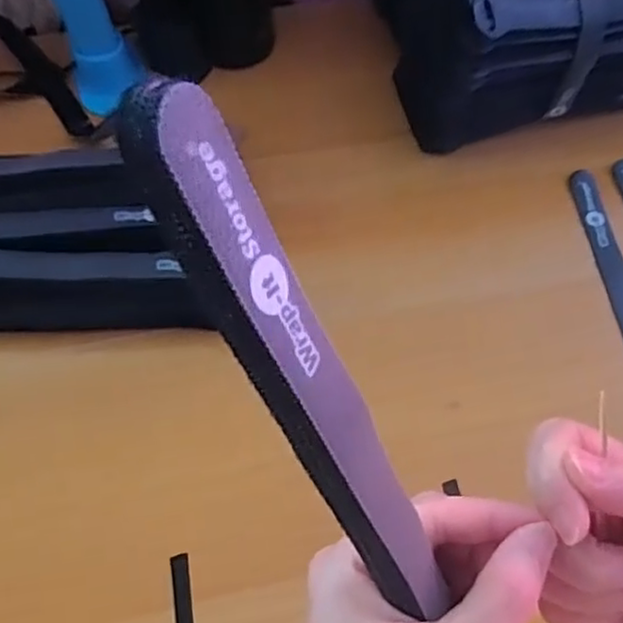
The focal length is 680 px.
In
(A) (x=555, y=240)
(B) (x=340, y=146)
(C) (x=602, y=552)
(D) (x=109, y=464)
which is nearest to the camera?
(C) (x=602, y=552)

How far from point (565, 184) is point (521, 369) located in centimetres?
16.1

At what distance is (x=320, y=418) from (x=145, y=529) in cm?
31.0

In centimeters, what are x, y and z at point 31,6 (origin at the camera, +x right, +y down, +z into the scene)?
(-24.0, -26.4, 65.2)

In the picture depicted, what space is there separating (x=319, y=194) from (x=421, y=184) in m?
0.079

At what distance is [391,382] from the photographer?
0.487 m

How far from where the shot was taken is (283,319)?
0.508 ft

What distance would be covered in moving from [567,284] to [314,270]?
0.603ft

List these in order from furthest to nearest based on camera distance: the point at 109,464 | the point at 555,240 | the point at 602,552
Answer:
the point at 555,240, the point at 109,464, the point at 602,552

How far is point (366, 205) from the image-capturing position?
0.525 metres

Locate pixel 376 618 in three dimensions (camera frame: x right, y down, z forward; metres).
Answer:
(0.020, 0.094, 0.199)

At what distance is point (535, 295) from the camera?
0.473m

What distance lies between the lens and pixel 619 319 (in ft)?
1.489

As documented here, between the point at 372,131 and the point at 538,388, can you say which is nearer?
the point at 538,388

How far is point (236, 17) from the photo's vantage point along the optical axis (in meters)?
0.589

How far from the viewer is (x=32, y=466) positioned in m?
0.431

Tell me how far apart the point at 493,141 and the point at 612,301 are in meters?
0.164

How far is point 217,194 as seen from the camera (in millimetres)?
140

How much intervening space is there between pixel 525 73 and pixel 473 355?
206 millimetres

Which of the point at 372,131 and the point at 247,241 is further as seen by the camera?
the point at 372,131

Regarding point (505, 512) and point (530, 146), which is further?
point (530, 146)

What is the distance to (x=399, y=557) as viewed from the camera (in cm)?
18.9

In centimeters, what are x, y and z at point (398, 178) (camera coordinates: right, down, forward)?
(6.9, -10.2, 53.1)
